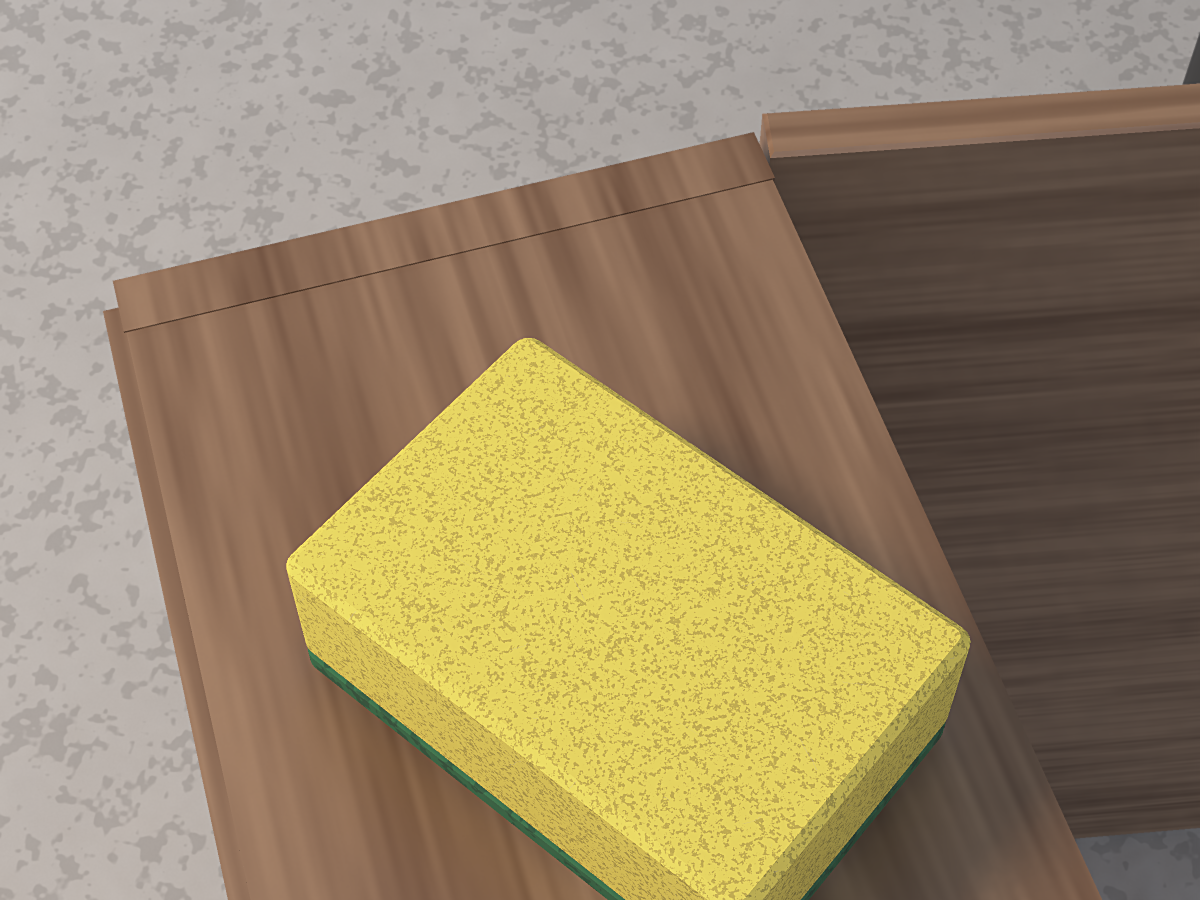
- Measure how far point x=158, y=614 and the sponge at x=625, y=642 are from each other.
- about 58.9cm
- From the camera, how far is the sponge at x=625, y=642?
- about 36.4cm
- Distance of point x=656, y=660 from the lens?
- about 36.2cm
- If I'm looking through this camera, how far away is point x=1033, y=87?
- about 108.9cm
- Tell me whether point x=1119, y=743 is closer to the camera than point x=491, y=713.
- no
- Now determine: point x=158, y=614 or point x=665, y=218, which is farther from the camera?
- point x=158, y=614
